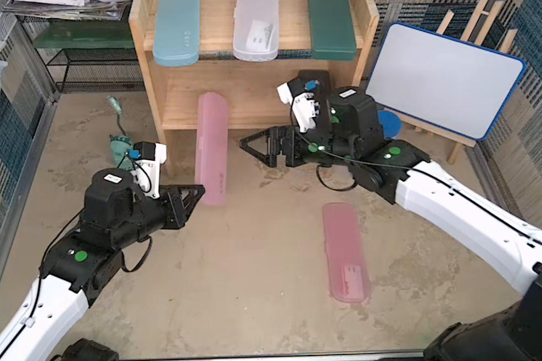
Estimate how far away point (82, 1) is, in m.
0.850
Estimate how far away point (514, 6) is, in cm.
97.9
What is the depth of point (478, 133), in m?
0.991
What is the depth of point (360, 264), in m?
0.892
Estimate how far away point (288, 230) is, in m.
0.948
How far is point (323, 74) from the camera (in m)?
0.925
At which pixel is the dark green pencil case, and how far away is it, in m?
(332, 37), 0.699 m
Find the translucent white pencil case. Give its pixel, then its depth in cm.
(255, 24), 70.4 cm
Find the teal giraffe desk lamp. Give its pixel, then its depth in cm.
(115, 105), 87.2 cm
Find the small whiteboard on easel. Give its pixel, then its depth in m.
(454, 90), 0.929 m
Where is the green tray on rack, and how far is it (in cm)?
(60, 34), 100.4 cm
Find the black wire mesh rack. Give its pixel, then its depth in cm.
(73, 68), 120.6 cm
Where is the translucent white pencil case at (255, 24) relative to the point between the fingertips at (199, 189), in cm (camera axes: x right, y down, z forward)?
10.0, -28.7, -4.9
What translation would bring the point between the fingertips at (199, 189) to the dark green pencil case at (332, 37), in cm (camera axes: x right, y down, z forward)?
22.8, -26.4, -5.4
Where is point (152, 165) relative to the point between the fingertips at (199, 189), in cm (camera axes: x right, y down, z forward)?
-7.0, -5.0, -7.0
